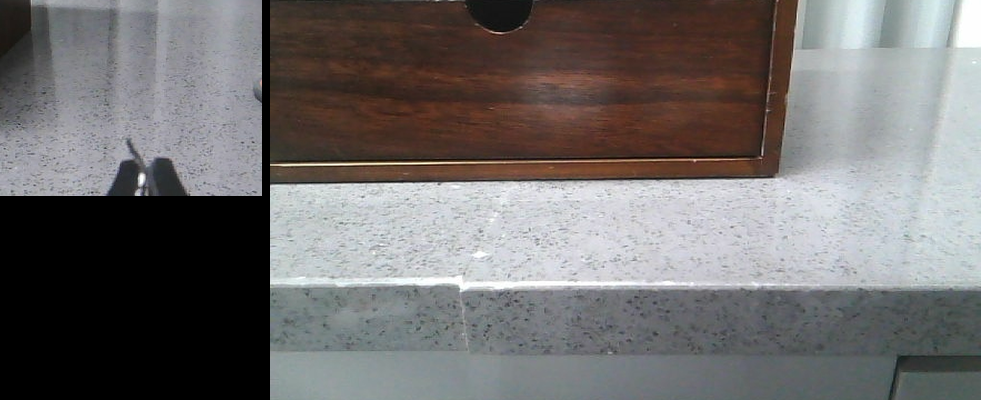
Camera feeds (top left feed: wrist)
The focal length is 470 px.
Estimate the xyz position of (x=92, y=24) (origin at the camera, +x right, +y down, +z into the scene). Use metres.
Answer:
(-0.046, -0.088, 0.558)

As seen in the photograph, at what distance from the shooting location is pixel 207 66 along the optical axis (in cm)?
45.0

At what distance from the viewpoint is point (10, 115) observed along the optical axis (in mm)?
353

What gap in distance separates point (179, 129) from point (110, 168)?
67 millimetres

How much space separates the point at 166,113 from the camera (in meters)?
0.361

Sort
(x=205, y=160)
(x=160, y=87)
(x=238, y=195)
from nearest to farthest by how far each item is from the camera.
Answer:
1. (x=238, y=195)
2. (x=205, y=160)
3. (x=160, y=87)

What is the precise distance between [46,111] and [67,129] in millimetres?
31

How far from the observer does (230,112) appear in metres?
0.364

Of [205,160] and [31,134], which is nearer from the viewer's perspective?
[205,160]

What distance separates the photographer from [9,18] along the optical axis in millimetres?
460

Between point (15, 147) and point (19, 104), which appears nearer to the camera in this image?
point (15, 147)

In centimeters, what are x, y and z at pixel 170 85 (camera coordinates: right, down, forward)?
(3.4, -1.1, 40.8)

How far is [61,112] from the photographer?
359mm

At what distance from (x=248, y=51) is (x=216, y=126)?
17.0 cm

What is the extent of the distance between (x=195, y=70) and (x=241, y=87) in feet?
0.161

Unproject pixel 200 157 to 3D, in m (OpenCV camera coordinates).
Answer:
(0.045, 0.038, 0.309)

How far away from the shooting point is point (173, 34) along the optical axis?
53.5cm

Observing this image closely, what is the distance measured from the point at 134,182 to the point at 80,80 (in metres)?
0.315

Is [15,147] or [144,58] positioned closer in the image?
[15,147]

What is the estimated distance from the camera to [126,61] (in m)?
0.453

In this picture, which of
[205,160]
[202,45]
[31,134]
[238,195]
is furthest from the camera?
[202,45]

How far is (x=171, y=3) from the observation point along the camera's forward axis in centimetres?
65.6

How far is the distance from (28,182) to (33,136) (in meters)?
0.052
